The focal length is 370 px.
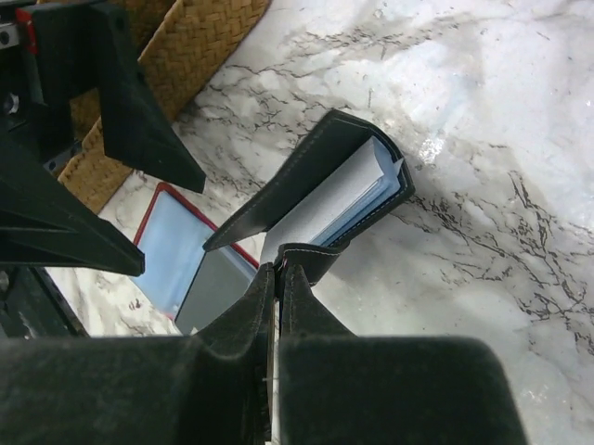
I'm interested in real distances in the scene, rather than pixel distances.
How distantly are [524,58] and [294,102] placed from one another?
14.3 centimetres

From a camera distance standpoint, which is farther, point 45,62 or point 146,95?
point 146,95

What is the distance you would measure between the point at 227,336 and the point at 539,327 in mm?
177

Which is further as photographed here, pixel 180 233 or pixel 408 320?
pixel 180 233

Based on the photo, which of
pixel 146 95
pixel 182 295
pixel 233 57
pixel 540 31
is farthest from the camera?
pixel 182 295

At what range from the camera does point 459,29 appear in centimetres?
20.3

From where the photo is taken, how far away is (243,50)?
28.9cm

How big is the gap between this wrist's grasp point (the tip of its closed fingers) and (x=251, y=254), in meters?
0.141

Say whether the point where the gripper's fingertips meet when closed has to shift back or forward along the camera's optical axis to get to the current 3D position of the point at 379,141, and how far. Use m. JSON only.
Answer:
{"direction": "forward", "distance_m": 0.035}

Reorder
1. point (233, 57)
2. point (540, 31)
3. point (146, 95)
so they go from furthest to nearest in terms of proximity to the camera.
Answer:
point (233, 57) → point (146, 95) → point (540, 31)

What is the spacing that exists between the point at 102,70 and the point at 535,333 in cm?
28.9

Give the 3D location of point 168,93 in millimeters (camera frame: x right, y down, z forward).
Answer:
(-107, -107, 293)

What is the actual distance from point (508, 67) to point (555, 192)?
7.0 cm

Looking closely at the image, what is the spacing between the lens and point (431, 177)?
0.213 meters

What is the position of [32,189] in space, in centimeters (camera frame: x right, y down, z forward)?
(-11.7, -1.6, 15.7)

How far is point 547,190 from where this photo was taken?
0.182 m

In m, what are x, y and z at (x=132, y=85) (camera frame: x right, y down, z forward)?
(-0.105, -0.087, 0.225)

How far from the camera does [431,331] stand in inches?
8.41

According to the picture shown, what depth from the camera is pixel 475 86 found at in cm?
19.9

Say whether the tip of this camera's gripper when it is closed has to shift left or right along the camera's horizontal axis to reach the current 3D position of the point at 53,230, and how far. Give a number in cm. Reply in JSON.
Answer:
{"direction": "left", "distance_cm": 11.3}

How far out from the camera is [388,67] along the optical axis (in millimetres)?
226

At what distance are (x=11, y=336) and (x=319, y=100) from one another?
0.582 meters

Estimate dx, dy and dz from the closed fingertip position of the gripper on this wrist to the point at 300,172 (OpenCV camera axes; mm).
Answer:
(6, -45, 27)

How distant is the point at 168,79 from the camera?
0.925 feet

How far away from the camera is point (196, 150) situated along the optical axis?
0.319 m

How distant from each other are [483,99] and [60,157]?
257mm

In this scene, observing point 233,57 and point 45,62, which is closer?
point 45,62
